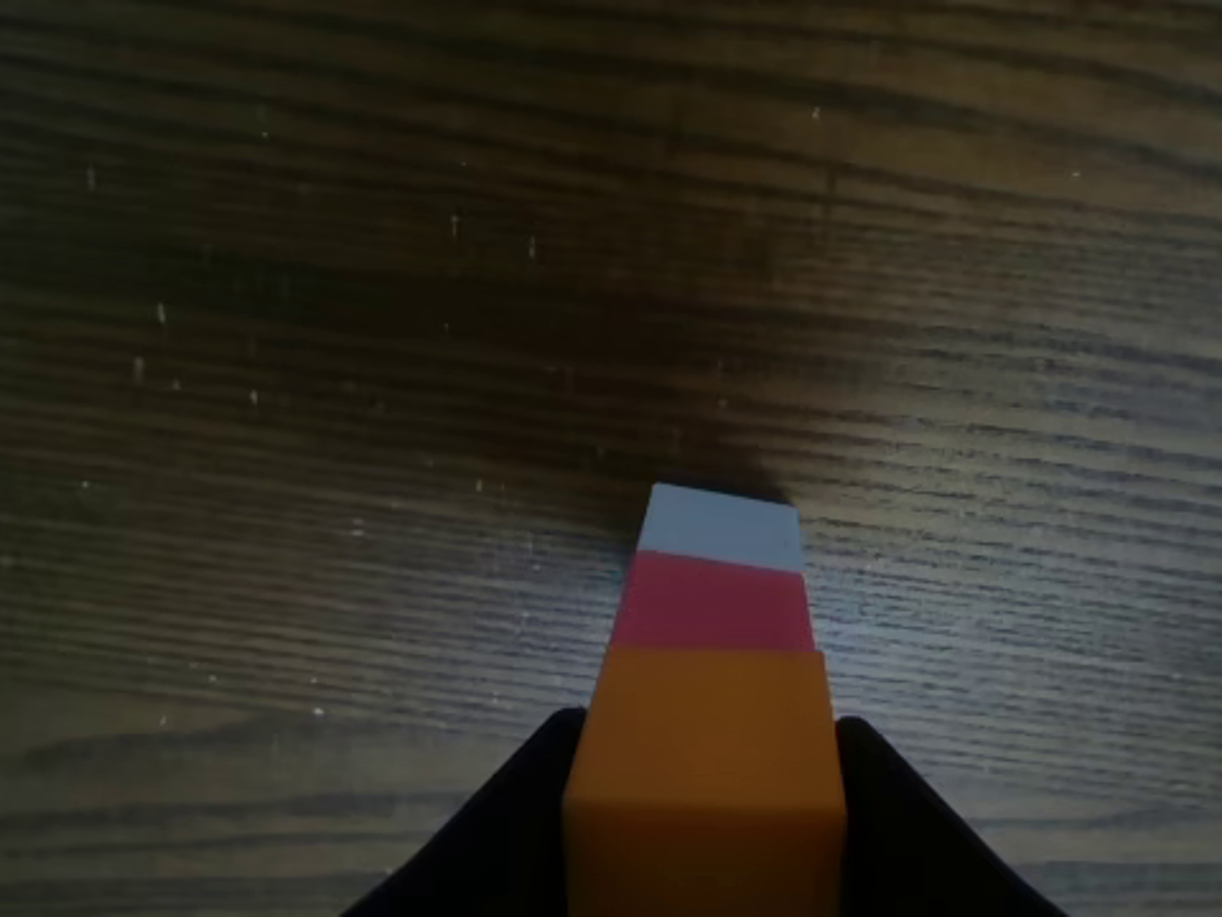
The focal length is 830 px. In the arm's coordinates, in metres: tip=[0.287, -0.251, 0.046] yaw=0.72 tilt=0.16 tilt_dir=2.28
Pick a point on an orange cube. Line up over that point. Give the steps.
Orange cube: pixel (701, 796)
Going straight down, the gripper lands at: (703, 764)
Offset right in the image ~ 0.000 m
Offset up in the image ~ 0.009 m (measured parallel to the ground, though from here the point appears below the landing spot)
Image right, in the arm's axes = (cos(yaw), sin(yaw)) = (cos(0.72), sin(0.72)) = (0.752, 0.659)
Image up, in the arm's axes = (-sin(yaw), cos(yaw)) = (-0.659, 0.752)
Move = offset right * image right + offset up * image up = 0.000 * (0.752, 0.659) + 0.009 * (-0.659, 0.752) = (-0.006, 0.007) m
Target = tip + move = (0.287, -0.251) + (-0.006, 0.007) = (0.281, -0.244) m
Length of the move = sqrt((-0.006)**2 + 0.007**2) = 0.009 m
Already lined up (within 0.02 m)? 0.009 < 0.02, so yes
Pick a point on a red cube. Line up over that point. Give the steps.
Red cube: pixel (716, 604)
Going straight down, the gripper lands at: (703, 764)
Offset right in the image ~ 0.001 m
Offset up in the image ~ 0.010 m
Image right, in the arm's axes = (cos(yaw), sin(yaw)) = (cos(0.72), sin(0.72)) = (0.752, 0.659)
Image up, in the arm's axes = (-sin(yaw), cos(yaw)) = (-0.659, 0.752)
Move = offset right * image right + offset up * image up = 0.001 * (0.752, 0.659) + 0.010 * (-0.659, 0.752) = (-0.006, 0.008) m
Target = tip + move = (0.287, -0.251) + (-0.006, 0.008) = (0.281, -0.243) m
Length of the move = sqrt((-0.006)**2 + 0.008**2) = 0.010 m
Already lined up (within 0.02 m)? 0.010 < 0.02, so yes
